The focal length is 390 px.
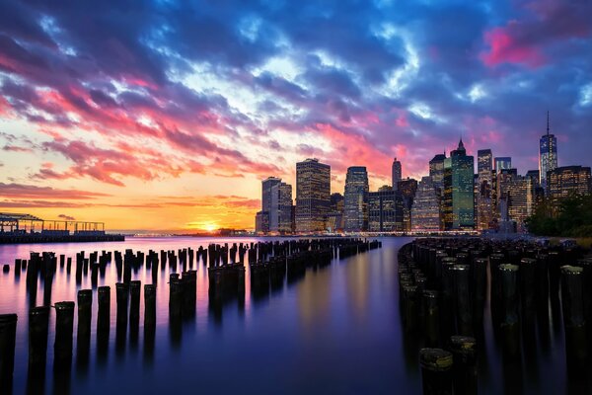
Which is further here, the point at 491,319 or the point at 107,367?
the point at 491,319

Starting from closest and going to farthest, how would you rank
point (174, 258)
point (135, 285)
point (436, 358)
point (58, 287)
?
1. point (436, 358)
2. point (135, 285)
3. point (58, 287)
4. point (174, 258)

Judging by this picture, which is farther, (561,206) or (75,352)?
(561,206)

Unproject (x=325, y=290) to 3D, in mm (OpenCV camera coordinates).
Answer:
(1601, 5128, 21641)

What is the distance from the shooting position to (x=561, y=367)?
877 cm

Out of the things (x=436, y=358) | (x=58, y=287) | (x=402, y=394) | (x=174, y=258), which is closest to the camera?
(x=436, y=358)

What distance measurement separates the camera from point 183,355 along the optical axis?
34.1 feet

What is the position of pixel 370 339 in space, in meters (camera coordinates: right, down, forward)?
(2.28, 4.34, 12.05)

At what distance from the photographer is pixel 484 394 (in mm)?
7531

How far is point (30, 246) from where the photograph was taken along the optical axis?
79500 millimetres

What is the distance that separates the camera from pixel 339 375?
29.2 feet

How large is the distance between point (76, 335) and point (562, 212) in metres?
81.9

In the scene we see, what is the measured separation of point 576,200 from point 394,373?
75.7 m

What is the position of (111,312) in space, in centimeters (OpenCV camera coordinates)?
(-729, 456, 1559)

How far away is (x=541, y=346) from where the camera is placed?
10.2m

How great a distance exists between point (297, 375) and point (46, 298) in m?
15.9

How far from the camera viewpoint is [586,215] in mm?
58281

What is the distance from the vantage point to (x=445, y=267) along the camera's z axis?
11008 millimetres

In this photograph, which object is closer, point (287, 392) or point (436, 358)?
point (436, 358)

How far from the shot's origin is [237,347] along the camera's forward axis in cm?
1138

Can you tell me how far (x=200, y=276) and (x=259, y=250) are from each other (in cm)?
1654

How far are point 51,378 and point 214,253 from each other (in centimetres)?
3084

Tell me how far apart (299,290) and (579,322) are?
1463cm
